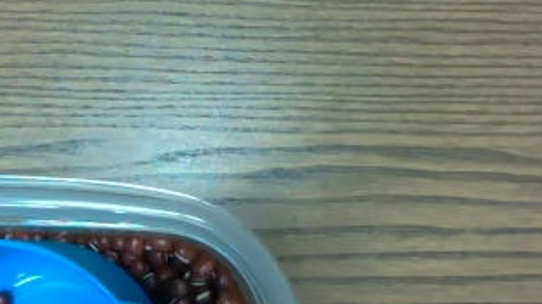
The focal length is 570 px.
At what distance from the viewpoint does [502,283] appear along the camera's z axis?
0.751 feet

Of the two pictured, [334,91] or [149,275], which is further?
[334,91]

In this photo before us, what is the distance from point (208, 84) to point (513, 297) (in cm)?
14.1

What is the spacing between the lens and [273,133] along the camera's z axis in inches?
8.86

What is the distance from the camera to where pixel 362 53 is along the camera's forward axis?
23.3cm

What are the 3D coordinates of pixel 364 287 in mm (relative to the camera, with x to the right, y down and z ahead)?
(34, 51, 222)

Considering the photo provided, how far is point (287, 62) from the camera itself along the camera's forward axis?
0.229m

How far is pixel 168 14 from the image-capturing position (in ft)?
0.741

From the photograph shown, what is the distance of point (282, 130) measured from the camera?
0.740 ft

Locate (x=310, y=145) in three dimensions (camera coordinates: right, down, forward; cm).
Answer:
(1.4, -0.2, 22.6)

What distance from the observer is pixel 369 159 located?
8.99 inches

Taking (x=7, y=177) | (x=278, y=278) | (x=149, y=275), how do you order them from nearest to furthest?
1. (x=278, y=278)
2. (x=149, y=275)
3. (x=7, y=177)

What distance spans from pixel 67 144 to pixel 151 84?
0.134ft

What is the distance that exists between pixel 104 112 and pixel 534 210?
0.170 meters

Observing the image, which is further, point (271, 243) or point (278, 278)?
point (271, 243)

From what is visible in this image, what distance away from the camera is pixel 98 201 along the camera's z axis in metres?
0.145

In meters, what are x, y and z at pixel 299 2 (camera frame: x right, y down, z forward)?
(0.010, -0.060, 0.233)

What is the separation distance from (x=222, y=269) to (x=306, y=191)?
6.3 cm

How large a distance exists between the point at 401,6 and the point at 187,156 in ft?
0.341

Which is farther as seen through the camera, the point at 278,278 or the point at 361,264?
the point at 361,264

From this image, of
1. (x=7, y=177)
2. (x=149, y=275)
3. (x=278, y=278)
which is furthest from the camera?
(x=7, y=177)

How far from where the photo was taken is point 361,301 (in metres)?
0.221

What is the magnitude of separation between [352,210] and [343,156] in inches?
0.83
